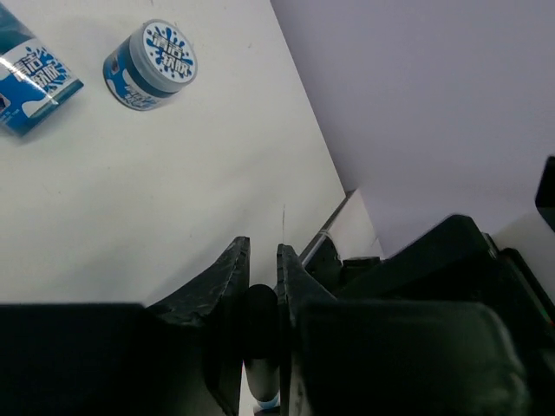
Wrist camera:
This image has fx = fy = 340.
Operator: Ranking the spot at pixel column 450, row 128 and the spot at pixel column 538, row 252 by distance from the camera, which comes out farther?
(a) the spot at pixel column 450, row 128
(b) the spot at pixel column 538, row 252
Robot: a
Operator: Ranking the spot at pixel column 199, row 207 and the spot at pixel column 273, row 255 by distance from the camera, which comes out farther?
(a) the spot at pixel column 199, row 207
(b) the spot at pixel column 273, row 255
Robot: b
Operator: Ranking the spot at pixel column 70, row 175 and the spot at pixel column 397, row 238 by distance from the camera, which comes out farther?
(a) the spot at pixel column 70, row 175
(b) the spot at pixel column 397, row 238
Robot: b
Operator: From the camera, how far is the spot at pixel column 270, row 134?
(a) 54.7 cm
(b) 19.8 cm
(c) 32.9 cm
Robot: a
